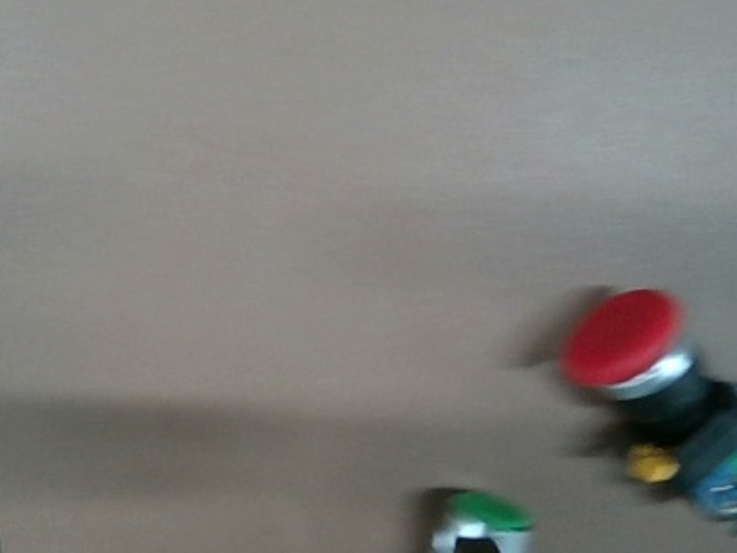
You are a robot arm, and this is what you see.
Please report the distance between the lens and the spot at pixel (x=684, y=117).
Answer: About 0.263 meters
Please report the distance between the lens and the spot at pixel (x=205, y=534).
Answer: About 0.257 meters
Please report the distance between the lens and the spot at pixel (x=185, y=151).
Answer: About 0.239 meters
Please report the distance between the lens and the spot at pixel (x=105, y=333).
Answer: About 0.243 meters
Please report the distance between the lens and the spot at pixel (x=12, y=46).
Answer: About 0.226 meters
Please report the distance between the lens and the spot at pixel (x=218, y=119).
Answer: About 0.239 meters
